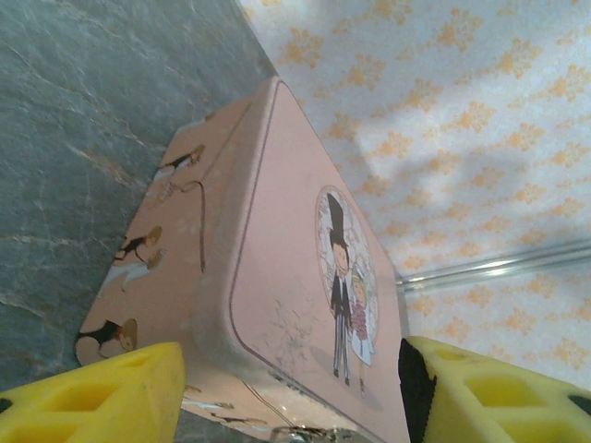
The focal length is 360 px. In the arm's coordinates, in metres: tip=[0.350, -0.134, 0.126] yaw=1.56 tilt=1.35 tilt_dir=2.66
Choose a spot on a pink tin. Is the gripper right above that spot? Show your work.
Pink tin: pixel (251, 262)
Where the gripper would land: (27, 392)
Gap right in the image ≈ 0.020 m
Gap up in the image ≈ 0.044 m
Image right, in the arm's axes = (cos(yaw), sin(yaw)) = (cos(1.56), sin(1.56)) = (0.011, 1.000)
Image up, in the arm's axes = (-sin(yaw), cos(yaw)) = (-1.000, 0.011)
Move = gap right × image right + gap up × image up = 0.020 × (0.011, 1.000) + 0.044 × (-1.000, 0.011) = (-0.044, 0.020) m
New position = tip + move = (0.350, -0.134) + (-0.044, 0.020) = (0.306, -0.114) m
Distance to move = √((-0.044)² + 0.020²) = 0.048 m
Lined up (within 0.02 m)? 0.048 ≥ 0.02, so no
